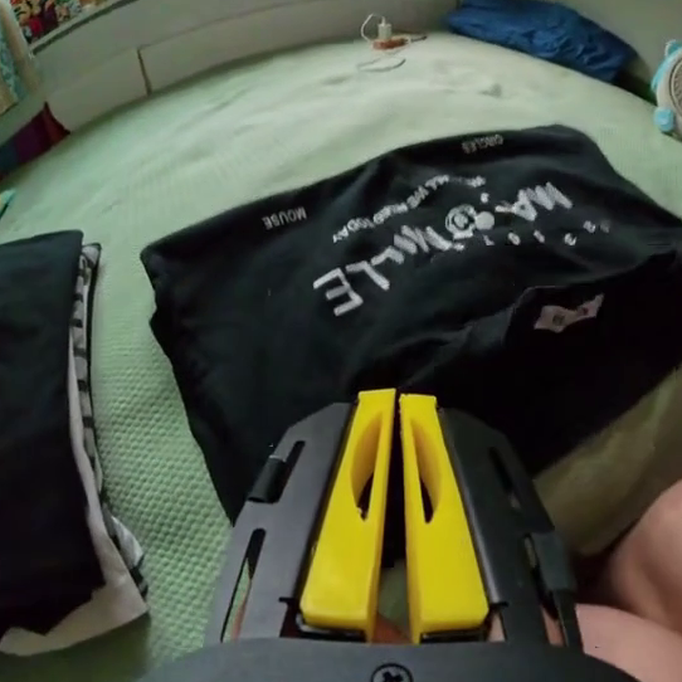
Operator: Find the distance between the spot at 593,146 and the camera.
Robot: 409 mm
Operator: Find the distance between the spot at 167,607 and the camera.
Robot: 199 mm
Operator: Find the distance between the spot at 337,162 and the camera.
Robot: 460 mm
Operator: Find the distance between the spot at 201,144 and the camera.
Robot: 598 mm
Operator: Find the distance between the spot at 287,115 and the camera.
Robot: 622 mm
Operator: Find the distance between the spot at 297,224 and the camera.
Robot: 370 mm
